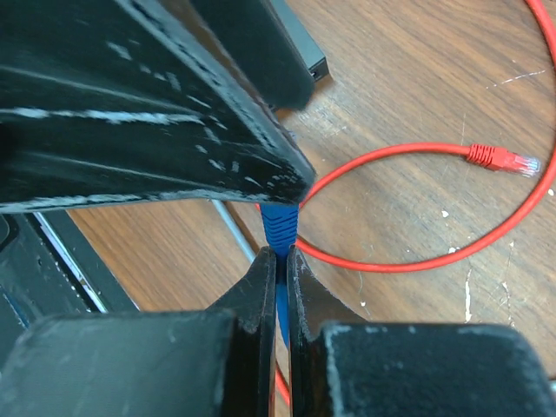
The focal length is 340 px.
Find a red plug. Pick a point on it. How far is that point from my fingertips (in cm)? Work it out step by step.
Where the fingertips would meet: pixel (281, 255), depth ≈ 14.9 cm
Red plug: pixel (495, 158), depth ≈ 22.6 cm
Ahead = object depth - fingertip depth = 22.6 - 14.9 = 7.7 cm
Right of the fingertips ≈ 14.2 cm
Down from the fingertips ≈ -5.5 cm
Distance = sqrt(ahead^2 + right^2 + down^2) = sqrt(7.7^2 + 14.2^2 + (-5.5)^2) = 17.1 cm
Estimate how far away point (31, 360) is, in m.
0.031
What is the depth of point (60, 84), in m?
0.060
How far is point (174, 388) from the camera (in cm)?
3.0
